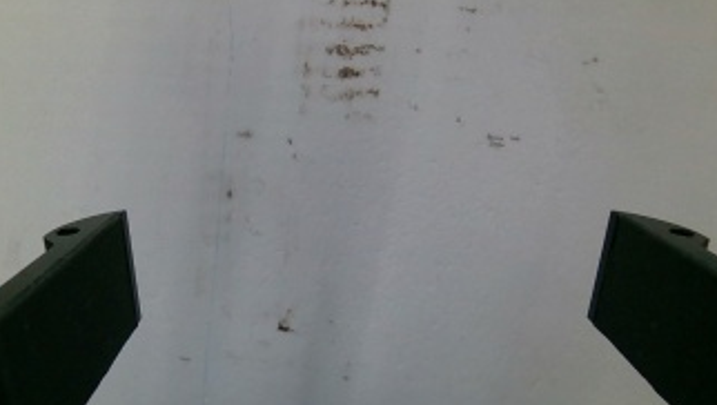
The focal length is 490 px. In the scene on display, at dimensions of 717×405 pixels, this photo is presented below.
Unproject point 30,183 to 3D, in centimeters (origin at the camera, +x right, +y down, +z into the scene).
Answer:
(-17.7, -1.0, 24.7)

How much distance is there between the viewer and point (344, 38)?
0.799 ft

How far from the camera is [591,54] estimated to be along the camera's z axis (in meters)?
0.246

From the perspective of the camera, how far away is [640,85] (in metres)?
0.247

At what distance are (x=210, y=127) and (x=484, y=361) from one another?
0.187 meters

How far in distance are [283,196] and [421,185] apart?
71 mm

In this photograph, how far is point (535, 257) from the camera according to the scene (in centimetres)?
25.2

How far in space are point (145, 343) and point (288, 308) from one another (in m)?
0.082

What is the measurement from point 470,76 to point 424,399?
6.62 inches

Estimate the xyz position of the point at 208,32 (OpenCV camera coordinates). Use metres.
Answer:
(-0.077, -0.087, 0.243)

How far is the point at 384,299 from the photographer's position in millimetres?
252

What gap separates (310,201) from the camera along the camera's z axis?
0.249 metres

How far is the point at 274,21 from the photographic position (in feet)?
0.796

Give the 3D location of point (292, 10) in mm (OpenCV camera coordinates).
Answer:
(-33, -96, 242)

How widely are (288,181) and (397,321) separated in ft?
0.303

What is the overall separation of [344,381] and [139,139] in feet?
0.551

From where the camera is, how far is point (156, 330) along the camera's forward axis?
253 millimetres

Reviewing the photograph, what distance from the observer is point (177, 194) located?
248mm
